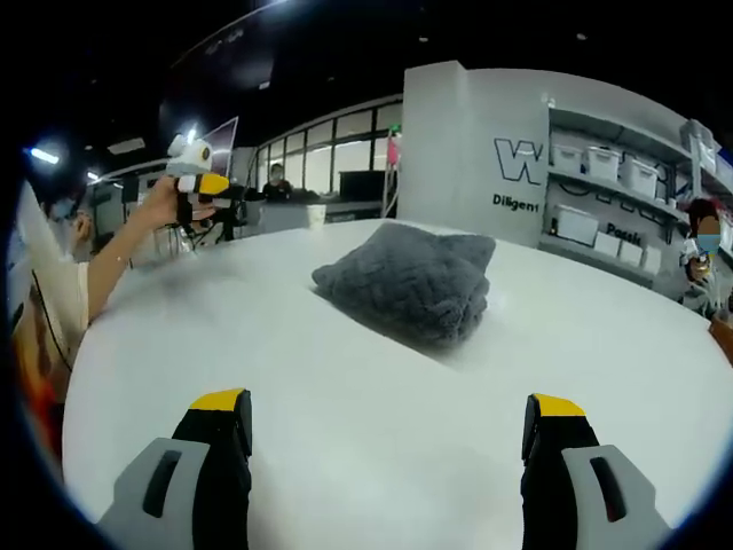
What depth would a depth sensor at the camera report for the spot at pixel x=478, y=244?
(a) 0.262 m
(b) 0.995 m
(c) 0.510 m
-> a
how far the spot at pixel x=491, y=279 from the spot at pixel x=478, y=244
(a) 0.416 m
(b) 0.202 m
(c) 0.098 m
-> b
How do the spot at pixel x=491, y=279 and the spot at pixel x=416, y=139 compare, which is closer to the camera?
(a) the spot at pixel x=416, y=139
(b) the spot at pixel x=491, y=279
-> b
Depth estimate for the spot at pixel x=478, y=265, please.
(a) 0.517 m
(b) 2.277 m
(c) 1.085 m
(d) 0.246 m
-> d
Depth check: is the spot at pixel x=255, y=254 in front of the spot at pixel x=440, y=158 from the camera's point of view?
(a) No
(b) Yes
-> b
how far is it the spot at pixel x=416, y=139 to the spot at pixel x=440, y=158
(a) 0.392 m
(b) 0.578 m
(c) 0.854 m
(d) 1.260 m
-> a
The spot at pixel x=482, y=386 — depth?
(a) 0.183 m
(b) 0.042 m
(c) 0.112 m
(d) 0.068 m
-> a
